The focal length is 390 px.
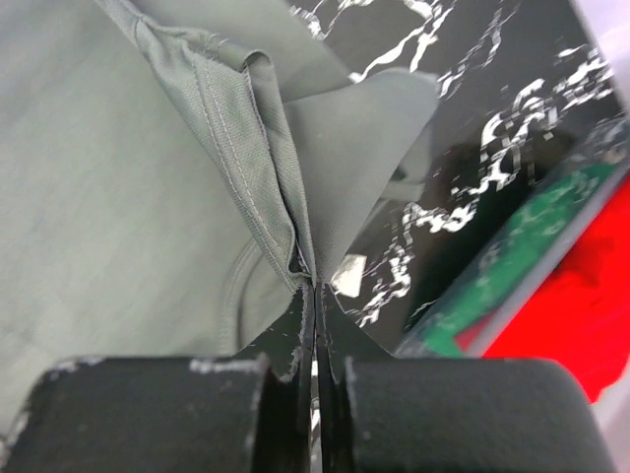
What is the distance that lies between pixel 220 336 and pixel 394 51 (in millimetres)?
227

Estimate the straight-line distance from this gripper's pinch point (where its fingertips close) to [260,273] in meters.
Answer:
0.11

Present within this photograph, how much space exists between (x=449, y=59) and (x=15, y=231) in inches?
11.84

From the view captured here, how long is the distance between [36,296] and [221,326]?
0.10m

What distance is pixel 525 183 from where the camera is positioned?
1.078ft

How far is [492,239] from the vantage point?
0.31m

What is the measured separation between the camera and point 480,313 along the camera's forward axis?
27.9cm

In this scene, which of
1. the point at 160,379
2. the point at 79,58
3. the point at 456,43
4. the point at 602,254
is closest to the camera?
the point at 160,379

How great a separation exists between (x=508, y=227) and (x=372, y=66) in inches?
6.41

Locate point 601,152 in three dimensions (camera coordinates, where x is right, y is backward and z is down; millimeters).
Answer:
(252, -339, -79)

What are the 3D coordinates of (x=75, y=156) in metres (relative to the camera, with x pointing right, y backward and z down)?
(-0.133, -0.208, -0.046)

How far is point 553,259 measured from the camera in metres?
0.23

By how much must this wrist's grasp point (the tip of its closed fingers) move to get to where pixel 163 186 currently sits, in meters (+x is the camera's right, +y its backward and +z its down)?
(-0.089, -0.077, -0.051)

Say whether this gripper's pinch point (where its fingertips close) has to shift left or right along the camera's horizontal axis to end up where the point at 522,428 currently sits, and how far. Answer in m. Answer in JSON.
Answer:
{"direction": "right", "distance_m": 0.018}

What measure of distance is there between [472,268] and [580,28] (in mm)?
229

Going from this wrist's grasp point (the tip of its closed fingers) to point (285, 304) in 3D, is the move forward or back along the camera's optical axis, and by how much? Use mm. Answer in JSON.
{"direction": "forward", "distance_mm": 113}

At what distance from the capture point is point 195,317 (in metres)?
0.24

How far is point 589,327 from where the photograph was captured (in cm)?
26.1

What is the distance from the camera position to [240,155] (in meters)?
0.13

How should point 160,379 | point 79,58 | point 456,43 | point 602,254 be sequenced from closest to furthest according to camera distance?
point 160,379
point 79,58
point 602,254
point 456,43

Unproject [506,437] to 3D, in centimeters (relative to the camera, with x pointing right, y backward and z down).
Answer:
(1.5, -3.0, 1.5)

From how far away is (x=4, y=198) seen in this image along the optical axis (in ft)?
0.65

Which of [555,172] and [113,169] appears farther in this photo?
[555,172]

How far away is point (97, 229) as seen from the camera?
217 millimetres

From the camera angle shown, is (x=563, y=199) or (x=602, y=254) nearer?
(x=602, y=254)

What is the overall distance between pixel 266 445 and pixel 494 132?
1.065 feet

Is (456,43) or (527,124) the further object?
(527,124)
